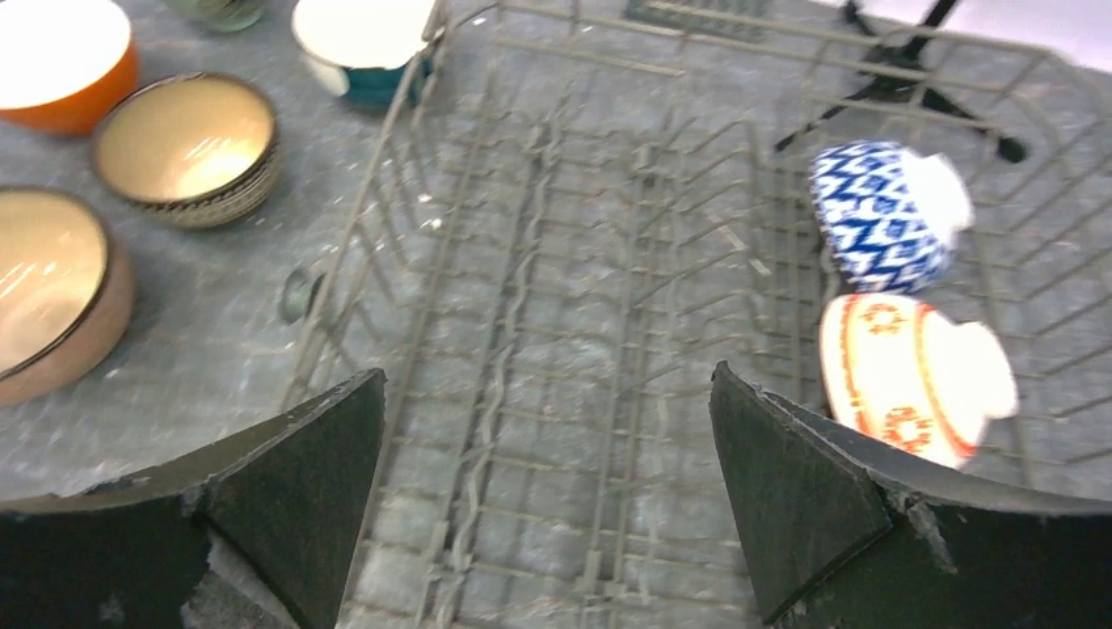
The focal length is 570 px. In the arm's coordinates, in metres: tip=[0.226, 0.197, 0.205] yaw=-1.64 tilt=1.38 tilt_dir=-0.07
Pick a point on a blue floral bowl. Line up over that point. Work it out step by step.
Blue floral bowl: at (893, 206)
Going straight down, the gripper lands at: (537, 508)
Error right in the picture: about 0.200 m
Error up in the picture: about 0.152 m
Picture right, in the arm's axes = (cos(yaw), sin(yaw)) = (cos(-1.64), sin(-1.64)) = (-0.069, -0.998)
Picture up, in the arm's axes = (-sin(yaw), cos(yaw)) = (0.998, -0.069)
Move = error right * picture right + error up * picture up = 0.200 * (-0.069, -0.998) + 0.152 * (0.998, -0.069) = (0.138, -0.210) m
Target = tip + move = (0.226, 0.197) + (0.138, -0.210) = (0.364, -0.013) m
Length of the move = sqrt(0.138^2 + (-0.210)^2) = 0.251 m
Already lined up (within 0.02 m)? 0.251 >= 0.02, so no
